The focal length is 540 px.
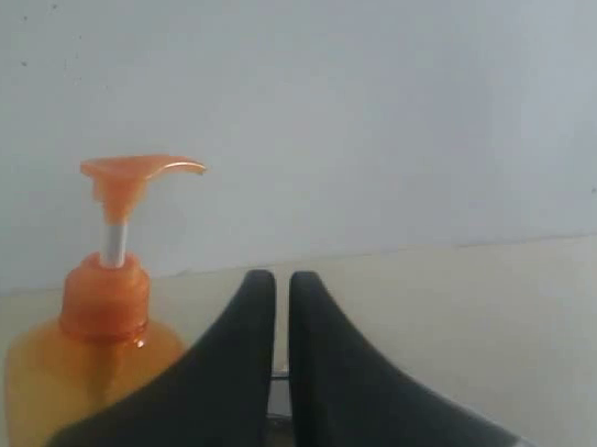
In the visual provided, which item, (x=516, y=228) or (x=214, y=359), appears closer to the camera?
(x=214, y=359)

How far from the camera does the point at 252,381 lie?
0.238 ft

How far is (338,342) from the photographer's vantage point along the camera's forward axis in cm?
8.6

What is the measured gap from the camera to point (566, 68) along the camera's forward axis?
3.081 ft

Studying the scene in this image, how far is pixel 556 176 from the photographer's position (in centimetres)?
107.5

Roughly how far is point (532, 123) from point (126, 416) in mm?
1027

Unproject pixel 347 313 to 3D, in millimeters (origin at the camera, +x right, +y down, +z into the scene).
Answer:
(69, 125, 769)

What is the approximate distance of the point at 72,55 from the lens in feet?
1.93

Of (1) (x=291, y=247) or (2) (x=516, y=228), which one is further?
(2) (x=516, y=228)

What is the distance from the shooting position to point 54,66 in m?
0.58

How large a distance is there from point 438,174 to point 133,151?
52.8 centimetres

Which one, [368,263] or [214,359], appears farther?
[368,263]

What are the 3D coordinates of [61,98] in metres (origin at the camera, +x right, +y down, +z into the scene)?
(-0.268, -0.142, 0.603)

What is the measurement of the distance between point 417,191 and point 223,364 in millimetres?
900

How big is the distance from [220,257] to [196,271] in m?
0.04

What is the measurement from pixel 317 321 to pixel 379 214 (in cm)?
85.5

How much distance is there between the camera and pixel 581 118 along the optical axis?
1.02 m

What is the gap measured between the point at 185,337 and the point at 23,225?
23.7cm

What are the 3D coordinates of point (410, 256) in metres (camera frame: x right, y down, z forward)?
(0.212, 0.062, 1.034)

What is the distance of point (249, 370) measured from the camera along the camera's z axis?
0.08 m

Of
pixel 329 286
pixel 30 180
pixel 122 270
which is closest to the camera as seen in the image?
pixel 122 270

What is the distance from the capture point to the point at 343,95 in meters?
0.78

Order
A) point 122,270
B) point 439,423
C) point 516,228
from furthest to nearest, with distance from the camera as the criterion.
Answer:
point 516,228 → point 122,270 → point 439,423
